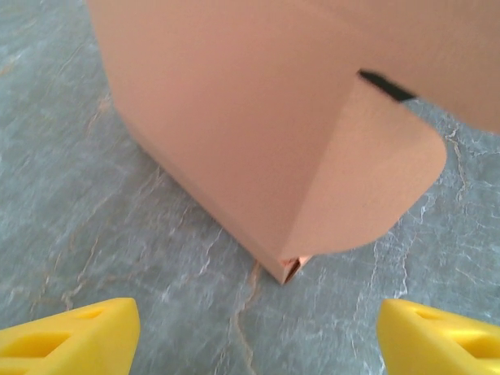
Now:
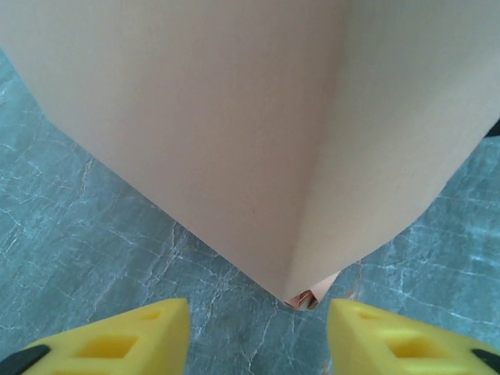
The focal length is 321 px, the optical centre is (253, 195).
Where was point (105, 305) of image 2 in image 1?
[102, 210]
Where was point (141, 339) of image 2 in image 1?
on the gripper
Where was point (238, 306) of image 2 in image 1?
[203, 216]
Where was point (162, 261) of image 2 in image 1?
[149, 185]
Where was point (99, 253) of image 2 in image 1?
[99, 177]
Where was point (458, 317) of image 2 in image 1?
hidden
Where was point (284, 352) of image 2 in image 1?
[232, 244]
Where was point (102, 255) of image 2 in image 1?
[101, 178]
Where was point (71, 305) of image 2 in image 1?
[74, 209]
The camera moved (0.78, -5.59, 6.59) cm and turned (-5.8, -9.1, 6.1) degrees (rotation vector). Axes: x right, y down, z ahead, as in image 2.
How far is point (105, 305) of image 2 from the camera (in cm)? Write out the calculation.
Match in image 1: (102, 210)
Lens distortion: small
With the camera's turn undone = (102, 210) rotated by (5.8, 9.1, -6.1) degrees = (161, 190)
Parallax in y = 190 - 305 = -115 px
Pixels from centre = 190 - 195 = -5 px
Depth = (focal length * move down - pixels from centre * move ahead) / parallax = (321 * (-5.59) - (-5) * 6.59) / (-115) = (-1794.39 - (-32.95)) / (-115) = -1761.44 / (-115) = 15.3 cm
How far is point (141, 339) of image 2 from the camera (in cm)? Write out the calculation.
Match in image 1: it moves with the camera, so can't triangulate
Depth ~ 6.7 cm
